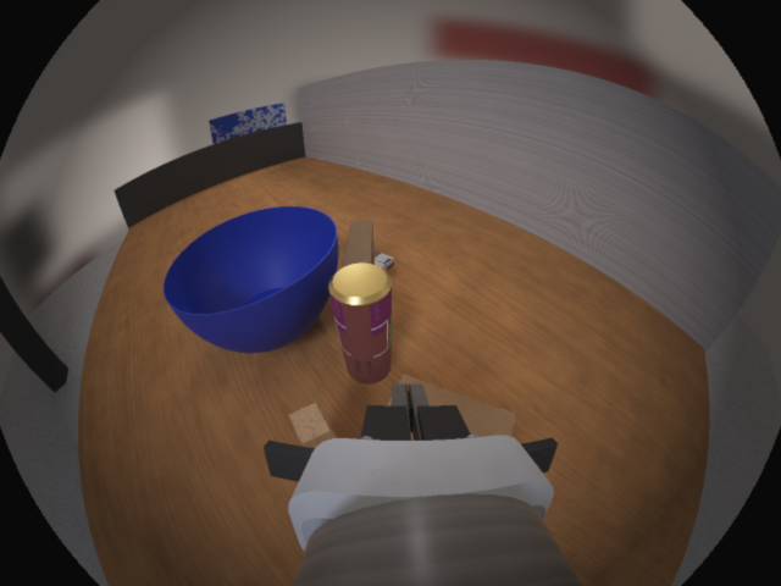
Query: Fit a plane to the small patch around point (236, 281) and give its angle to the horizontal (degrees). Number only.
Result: 56
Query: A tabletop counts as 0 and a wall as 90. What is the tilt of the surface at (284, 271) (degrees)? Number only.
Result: 52
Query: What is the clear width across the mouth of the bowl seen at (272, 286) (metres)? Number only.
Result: 0.228
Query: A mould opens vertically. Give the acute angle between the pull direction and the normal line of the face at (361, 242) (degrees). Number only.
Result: 0
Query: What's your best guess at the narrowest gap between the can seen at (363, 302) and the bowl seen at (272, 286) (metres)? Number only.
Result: 0.026
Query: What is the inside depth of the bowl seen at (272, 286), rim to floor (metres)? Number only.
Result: 0.121
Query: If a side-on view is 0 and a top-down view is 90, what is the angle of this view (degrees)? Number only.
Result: 42
